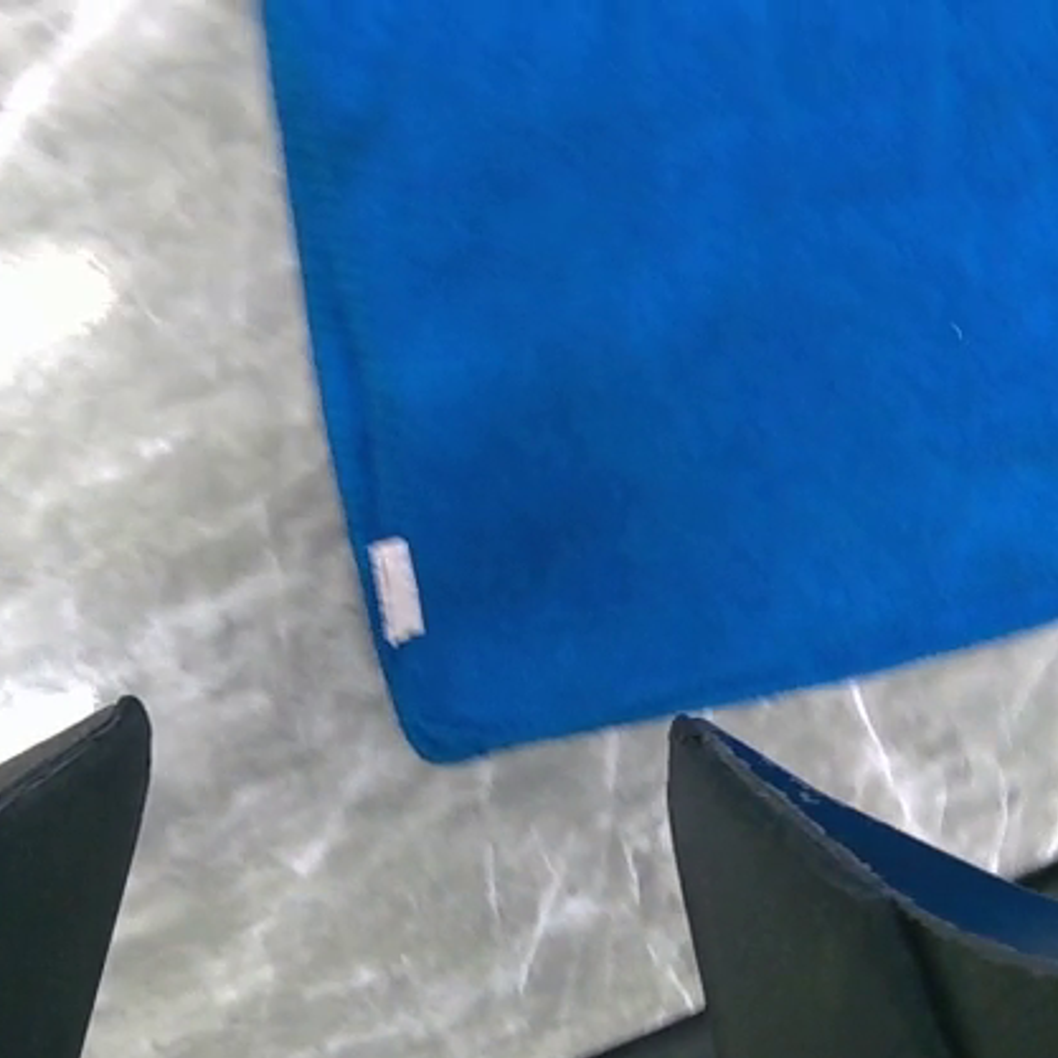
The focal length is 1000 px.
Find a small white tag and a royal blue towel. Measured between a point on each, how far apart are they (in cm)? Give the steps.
Small white tag: pixel (389, 556), depth: about 25.0 cm
Royal blue towel: pixel (780, 343), depth: about 26.0 cm
Offset across the image: about 11.7 cm
Depth offset = 26.0 - 25.0 = 1.0 cm
Straight-line distance = sqrt(offset across the image^2 + depth offset^2) = sqrt(11.7^2 + 1.0^2) = 11.7 cm
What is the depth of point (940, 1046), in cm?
6.8
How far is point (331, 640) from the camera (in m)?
0.25
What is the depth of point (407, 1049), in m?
0.28
